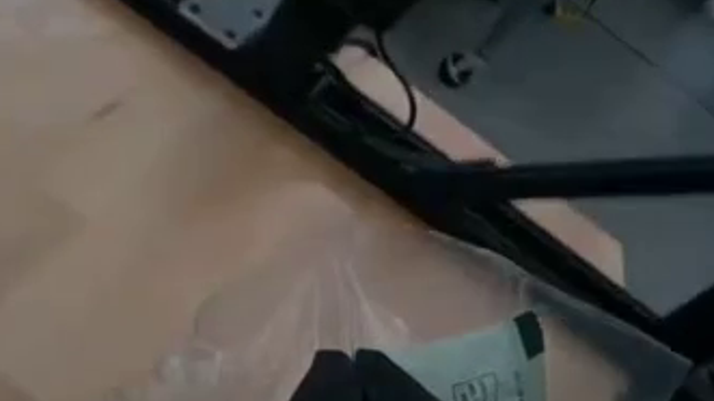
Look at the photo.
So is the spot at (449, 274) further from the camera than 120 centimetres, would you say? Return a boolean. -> False
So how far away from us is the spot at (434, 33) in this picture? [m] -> 2.815 metres
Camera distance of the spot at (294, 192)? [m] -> 0.467 metres
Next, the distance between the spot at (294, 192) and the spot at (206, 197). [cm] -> 7.0 centimetres
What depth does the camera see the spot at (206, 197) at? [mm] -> 417 millimetres
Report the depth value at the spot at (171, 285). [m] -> 0.355 metres
